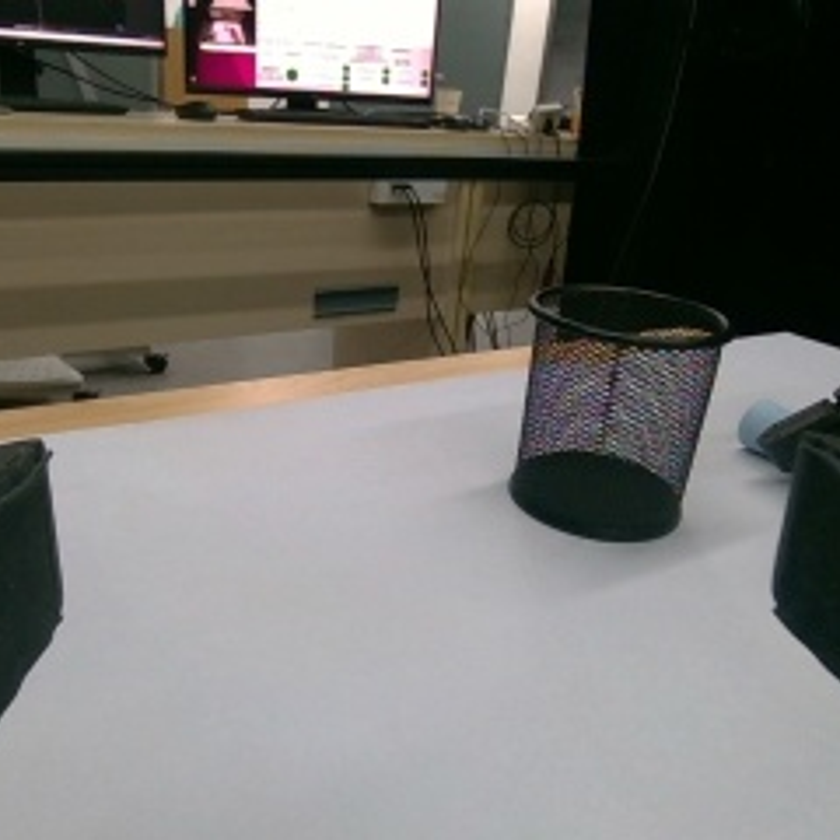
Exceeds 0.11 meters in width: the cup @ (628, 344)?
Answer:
no
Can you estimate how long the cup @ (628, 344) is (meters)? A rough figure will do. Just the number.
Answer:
0.12
